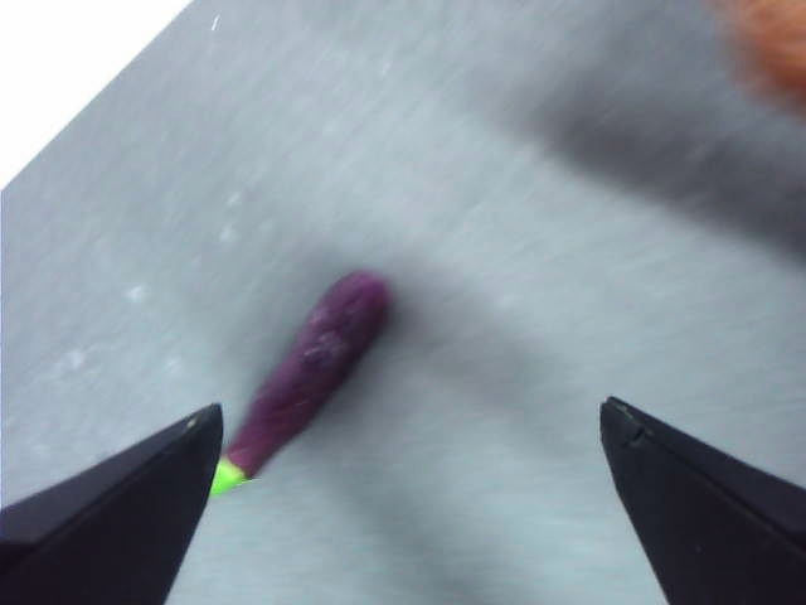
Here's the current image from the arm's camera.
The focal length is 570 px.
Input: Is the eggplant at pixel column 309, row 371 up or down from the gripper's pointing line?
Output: down
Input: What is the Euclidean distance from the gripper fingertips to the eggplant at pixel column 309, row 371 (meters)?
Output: 0.223
